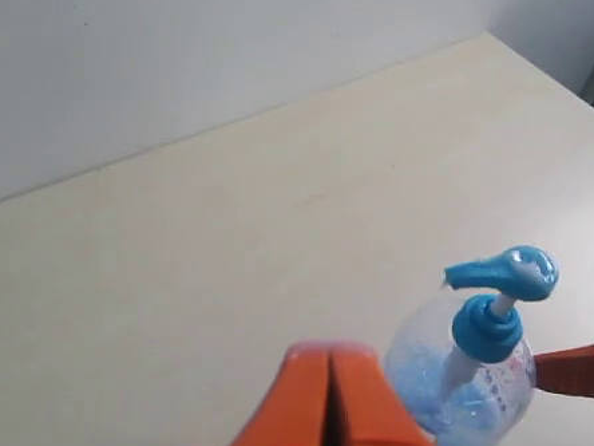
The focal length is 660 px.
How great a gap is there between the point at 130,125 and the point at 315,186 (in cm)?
19.5

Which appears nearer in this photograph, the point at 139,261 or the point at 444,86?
the point at 139,261

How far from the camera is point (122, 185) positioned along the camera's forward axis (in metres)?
0.650

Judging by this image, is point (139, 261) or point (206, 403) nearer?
point (206, 403)

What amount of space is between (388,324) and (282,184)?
0.191m

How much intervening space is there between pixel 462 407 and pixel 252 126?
0.457m

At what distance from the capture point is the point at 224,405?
516 mm

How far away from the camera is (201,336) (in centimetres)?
55.3

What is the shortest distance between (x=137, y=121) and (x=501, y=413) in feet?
1.453

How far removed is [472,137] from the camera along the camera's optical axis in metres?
0.800

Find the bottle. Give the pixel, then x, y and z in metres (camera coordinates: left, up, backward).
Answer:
(471, 391), at (-0.096, -0.092, -0.359)

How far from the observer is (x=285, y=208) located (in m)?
0.668

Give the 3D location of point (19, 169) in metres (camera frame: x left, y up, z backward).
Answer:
(0.246, 0.048, -0.601)

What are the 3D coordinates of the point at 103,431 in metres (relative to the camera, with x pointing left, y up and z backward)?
(0.140, -0.151, -0.489)

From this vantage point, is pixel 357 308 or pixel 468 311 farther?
pixel 357 308

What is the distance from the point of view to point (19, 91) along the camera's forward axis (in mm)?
545

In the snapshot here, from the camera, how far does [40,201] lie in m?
0.621

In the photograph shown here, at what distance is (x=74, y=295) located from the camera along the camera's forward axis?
22.11 inches
